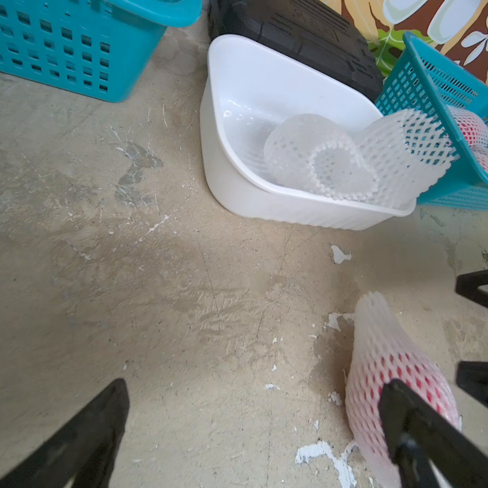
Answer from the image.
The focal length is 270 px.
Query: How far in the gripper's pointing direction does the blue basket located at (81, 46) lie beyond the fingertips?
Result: ~15 cm
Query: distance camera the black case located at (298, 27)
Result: ~32 cm
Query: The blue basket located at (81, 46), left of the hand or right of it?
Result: Left
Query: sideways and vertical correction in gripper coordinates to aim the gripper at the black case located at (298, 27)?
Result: 5 cm to the right, 15 cm up
